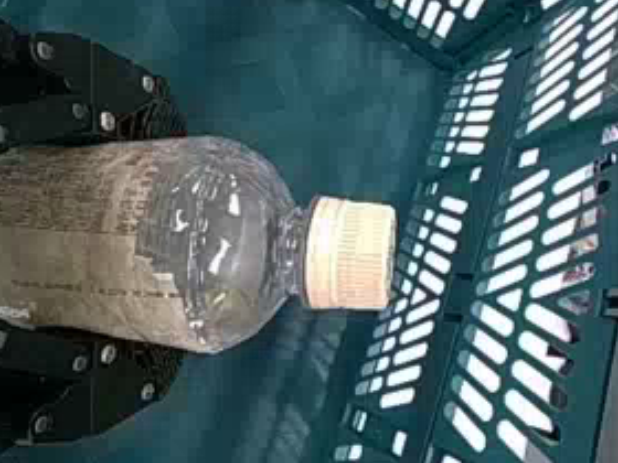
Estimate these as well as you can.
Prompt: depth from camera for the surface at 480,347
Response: 233 mm.

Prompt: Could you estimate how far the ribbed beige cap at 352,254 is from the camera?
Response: 135 mm.

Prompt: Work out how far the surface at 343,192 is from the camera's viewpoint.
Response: 362 mm.

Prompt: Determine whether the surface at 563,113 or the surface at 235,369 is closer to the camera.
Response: The surface at 563,113.

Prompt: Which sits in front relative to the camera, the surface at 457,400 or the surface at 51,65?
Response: The surface at 51,65.

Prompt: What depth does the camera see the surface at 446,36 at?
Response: 373 mm.

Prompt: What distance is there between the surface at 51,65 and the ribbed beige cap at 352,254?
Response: 95 mm.

